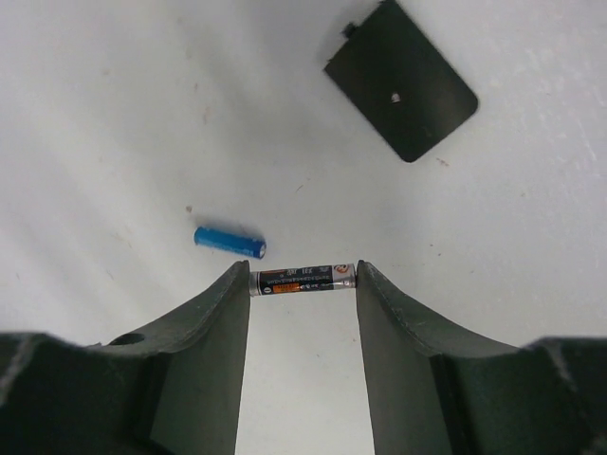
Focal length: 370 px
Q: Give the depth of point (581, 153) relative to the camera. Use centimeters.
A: 14.2 centimeters
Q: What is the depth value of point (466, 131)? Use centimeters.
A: 15.3 centimeters
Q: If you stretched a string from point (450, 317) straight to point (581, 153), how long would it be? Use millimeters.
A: 95 millimeters
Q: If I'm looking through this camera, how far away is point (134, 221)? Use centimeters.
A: 24.3 centimeters
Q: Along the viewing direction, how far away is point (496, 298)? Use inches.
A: 7.0 inches
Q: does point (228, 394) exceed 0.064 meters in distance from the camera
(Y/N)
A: Y
